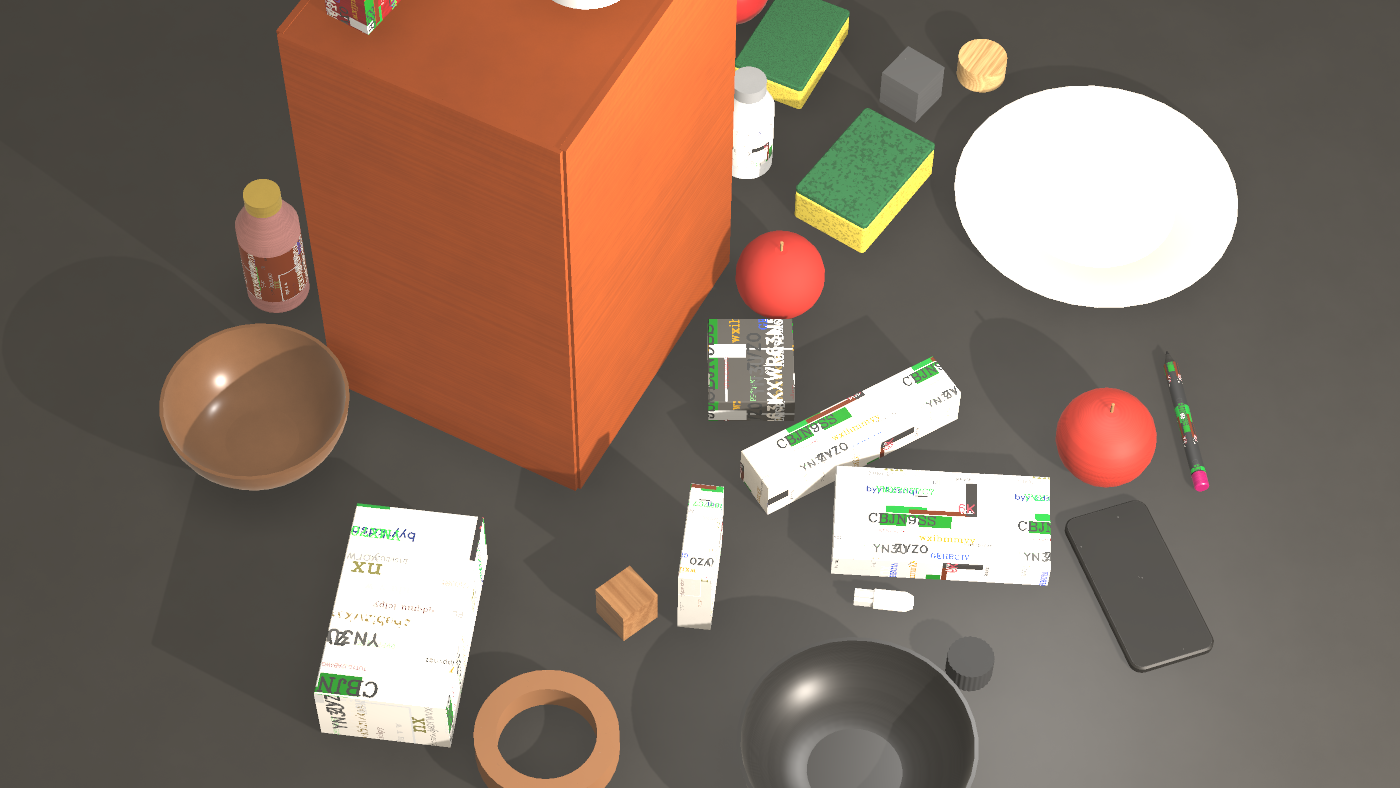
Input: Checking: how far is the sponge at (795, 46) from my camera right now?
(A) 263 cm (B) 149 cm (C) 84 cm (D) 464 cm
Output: (A)
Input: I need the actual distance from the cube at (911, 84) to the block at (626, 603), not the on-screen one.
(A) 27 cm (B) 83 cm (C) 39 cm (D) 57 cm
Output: (D)
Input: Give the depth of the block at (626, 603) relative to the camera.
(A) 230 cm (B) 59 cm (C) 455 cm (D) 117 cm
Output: (A)
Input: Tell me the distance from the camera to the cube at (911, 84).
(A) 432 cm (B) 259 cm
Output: (B)
